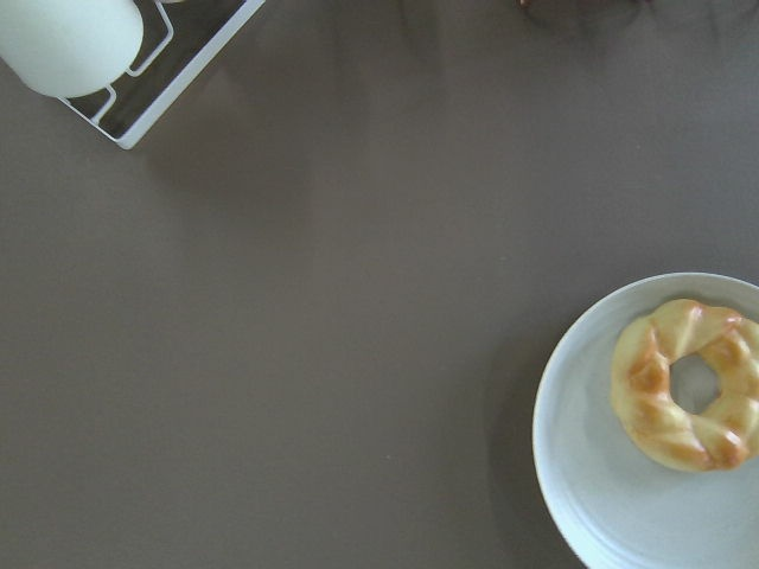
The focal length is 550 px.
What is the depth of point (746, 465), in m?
0.34
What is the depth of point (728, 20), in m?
0.39
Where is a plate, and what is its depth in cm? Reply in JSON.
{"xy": [631, 512], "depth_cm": 34.1}
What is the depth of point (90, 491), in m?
0.34
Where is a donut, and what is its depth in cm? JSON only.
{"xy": [718, 439], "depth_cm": 32.2}
